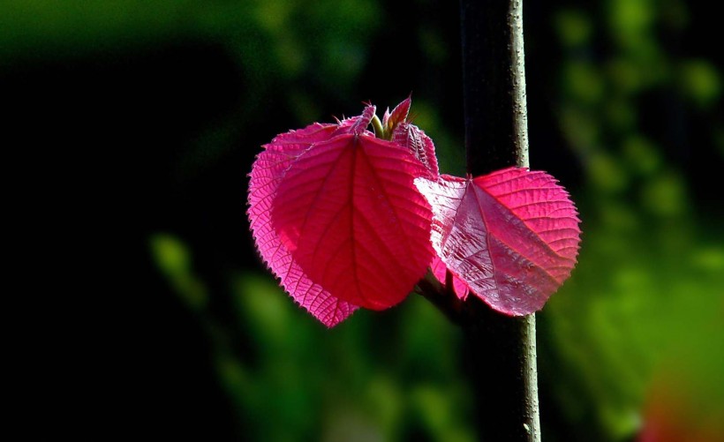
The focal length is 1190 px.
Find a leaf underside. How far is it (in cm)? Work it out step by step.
Location: (505, 235)
Edges: (418, 178), (567, 277)
Apparent span = sqrt((567 - 418)^2 + (277 - 178)^2) = 179 px
True span: about 5.0 cm
Depth = focal length * true span / apparent span = 1190 * 5.0 / 179 = 33.2 cm
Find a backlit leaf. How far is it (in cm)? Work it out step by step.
Location: (356, 218)
Edges: (324, 142), (393, 304)
Apparent span = sqrt((393 - 324)^2 + (304 - 142)^2) = 176 px
True span: about 4.8 cm
Depth = focal length * true span / apparent span = 1190 * 4.8 / 176 = 32.5 cm
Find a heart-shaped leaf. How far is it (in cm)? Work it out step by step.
Location: (269, 237)
Edges: (276, 137), (324, 324)
Apparent span = sqrt((324 - 276)^2 + (324 - 137)^2) = 193 px
True span: about 5.7 cm
Depth = focal length * true span / apparent span = 1190 * 5.7 / 193 = 35.1 cm
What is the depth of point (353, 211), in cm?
32.4
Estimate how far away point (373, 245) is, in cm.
32.4
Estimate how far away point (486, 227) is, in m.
0.334
